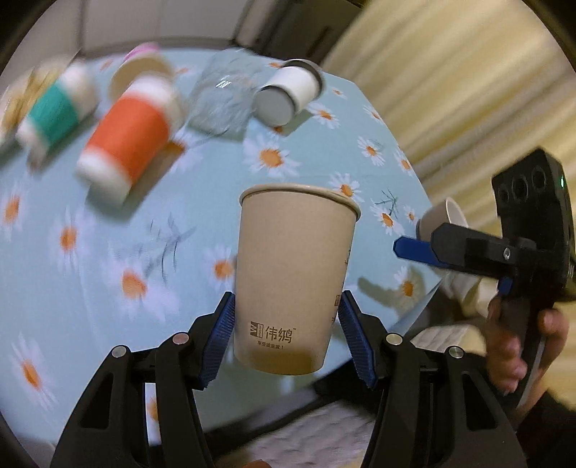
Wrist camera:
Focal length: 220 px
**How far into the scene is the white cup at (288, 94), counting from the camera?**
213 mm

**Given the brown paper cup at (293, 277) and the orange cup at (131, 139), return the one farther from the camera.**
The orange cup

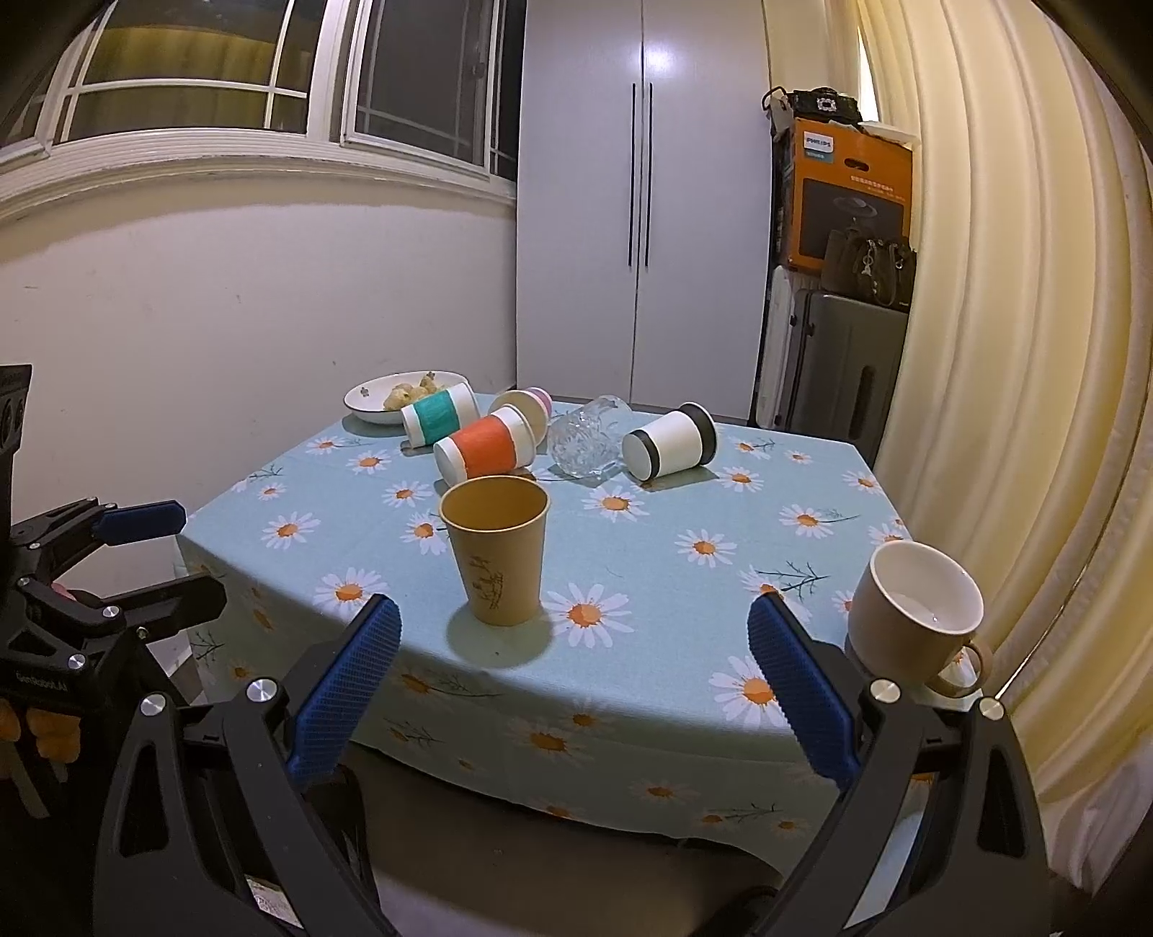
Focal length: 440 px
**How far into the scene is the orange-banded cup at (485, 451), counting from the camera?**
440 mm

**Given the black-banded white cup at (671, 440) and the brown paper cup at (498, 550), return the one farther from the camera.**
The black-banded white cup

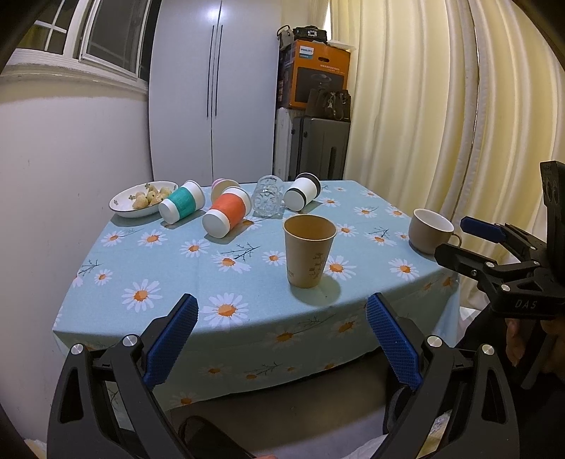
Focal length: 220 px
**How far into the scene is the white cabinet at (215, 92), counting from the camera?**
1311 mm

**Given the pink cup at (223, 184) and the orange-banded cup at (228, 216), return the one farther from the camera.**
The pink cup

